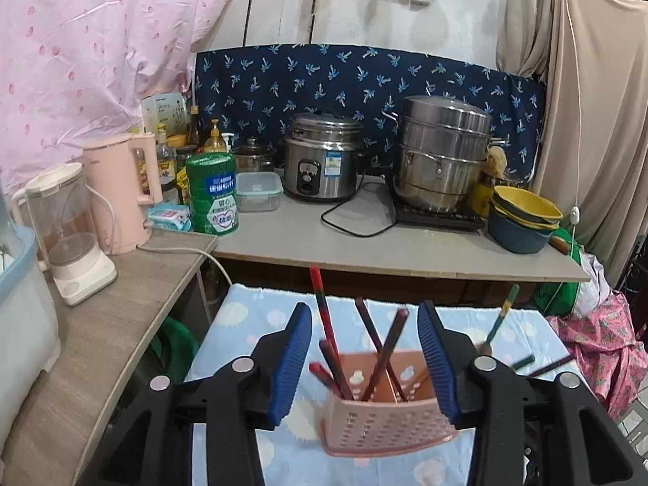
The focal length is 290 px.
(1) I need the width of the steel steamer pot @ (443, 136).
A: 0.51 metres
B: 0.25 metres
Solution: B
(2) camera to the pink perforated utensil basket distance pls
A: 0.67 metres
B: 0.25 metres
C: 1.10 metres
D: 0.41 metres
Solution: B
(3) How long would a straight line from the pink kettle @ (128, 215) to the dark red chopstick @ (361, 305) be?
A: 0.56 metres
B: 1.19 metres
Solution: A
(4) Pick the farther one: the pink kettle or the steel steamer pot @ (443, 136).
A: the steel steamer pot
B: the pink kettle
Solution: A
